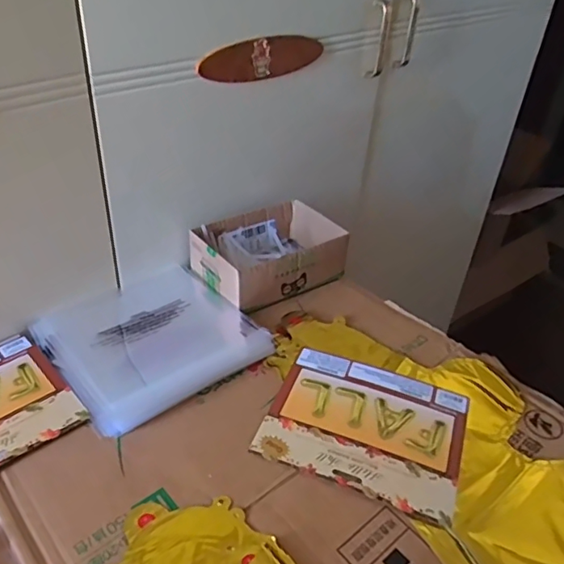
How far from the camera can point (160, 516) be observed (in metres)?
0.468

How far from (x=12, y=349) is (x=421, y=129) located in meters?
0.986

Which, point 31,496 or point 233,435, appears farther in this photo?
point 233,435

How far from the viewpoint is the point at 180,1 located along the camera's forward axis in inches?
36.33

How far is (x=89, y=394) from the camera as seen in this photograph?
0.565 metres

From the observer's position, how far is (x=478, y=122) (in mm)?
1235

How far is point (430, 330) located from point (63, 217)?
1.616 feet

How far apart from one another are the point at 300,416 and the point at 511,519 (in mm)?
212

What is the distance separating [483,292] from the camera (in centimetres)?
208.9

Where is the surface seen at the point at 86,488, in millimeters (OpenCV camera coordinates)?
(-179, 189, 484)

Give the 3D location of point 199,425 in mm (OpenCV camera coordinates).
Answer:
(-85, 148, 553)

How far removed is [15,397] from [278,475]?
289 mm

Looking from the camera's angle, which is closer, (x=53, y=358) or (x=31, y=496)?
(x=31, y=496)

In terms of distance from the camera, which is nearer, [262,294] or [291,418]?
[291,418]

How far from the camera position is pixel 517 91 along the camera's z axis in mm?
1158

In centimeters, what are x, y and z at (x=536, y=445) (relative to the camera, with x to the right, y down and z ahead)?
(26.4, 17.1, 58.3)

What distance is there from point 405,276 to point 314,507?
0.986 metres

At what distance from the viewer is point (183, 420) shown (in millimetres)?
558

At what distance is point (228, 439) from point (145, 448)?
82 mm

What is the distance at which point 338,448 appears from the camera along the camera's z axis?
542mm

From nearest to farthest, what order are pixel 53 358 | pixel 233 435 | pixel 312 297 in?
pixel 233 435 < pixel 53 358 < pixel 312 297

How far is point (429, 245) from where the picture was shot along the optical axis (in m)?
1.402

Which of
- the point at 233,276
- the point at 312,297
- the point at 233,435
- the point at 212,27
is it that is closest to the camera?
the point at 233,435
